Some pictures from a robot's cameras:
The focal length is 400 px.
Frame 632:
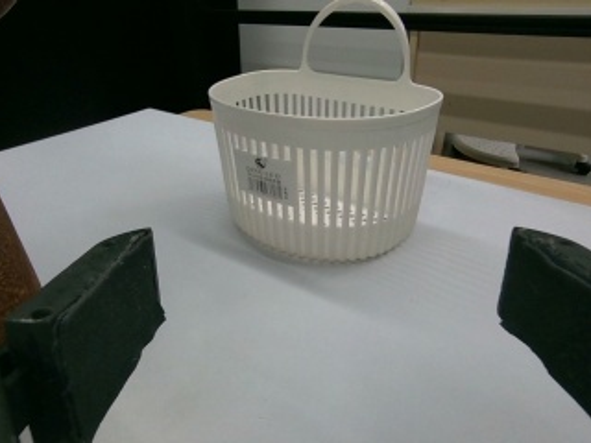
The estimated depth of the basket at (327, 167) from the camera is 236 mm.
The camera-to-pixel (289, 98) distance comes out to 337 mm.
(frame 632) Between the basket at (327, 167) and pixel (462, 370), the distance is 129 mm.
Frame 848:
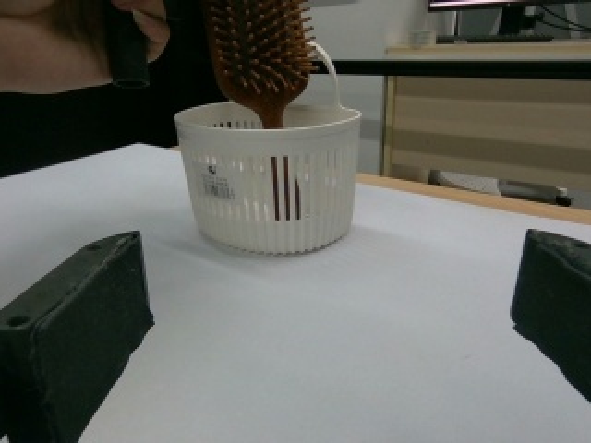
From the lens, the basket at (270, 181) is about 289 mm away.
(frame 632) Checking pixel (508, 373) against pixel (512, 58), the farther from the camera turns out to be pixel (512, 58).
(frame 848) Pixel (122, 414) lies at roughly 187 mm from the camera.
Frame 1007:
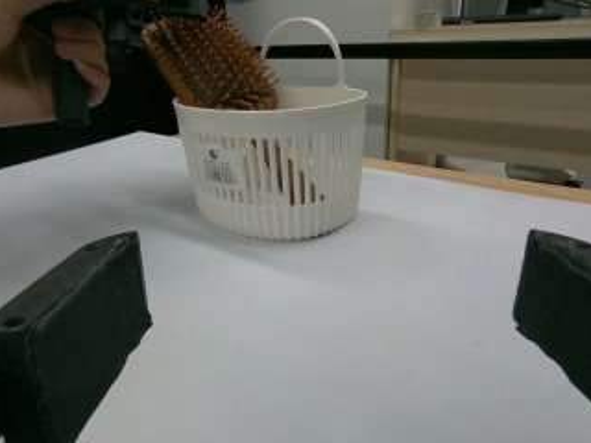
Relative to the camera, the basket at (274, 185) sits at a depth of 286 mm.
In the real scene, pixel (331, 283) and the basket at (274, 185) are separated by 80 mm, point to point.
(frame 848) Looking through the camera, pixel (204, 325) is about 245 mm away.
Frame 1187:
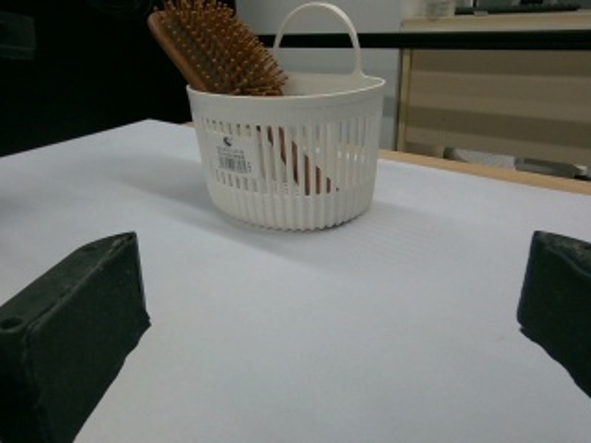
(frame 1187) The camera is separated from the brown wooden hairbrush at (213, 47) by 329 mm.
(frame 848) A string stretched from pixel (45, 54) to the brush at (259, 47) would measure 142 mm.
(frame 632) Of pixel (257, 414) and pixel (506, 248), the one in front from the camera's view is pixel (257, 414).
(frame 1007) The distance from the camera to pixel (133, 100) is 1212 mm.
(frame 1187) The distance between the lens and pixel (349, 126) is 276 mm.
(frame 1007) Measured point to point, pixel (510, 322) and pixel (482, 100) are 1256 mm apart.
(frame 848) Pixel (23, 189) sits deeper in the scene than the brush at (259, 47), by 186 mm.
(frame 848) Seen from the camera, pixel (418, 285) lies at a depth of 278 mm.
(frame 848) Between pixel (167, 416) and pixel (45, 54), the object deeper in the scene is pixel (45, 54).
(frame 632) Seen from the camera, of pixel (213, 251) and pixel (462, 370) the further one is pixel (213, 251).
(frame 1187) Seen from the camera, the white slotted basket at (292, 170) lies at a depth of 279 mm.
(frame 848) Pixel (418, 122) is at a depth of 1431 mm.
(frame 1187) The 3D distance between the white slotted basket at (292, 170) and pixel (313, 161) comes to 15 mm.
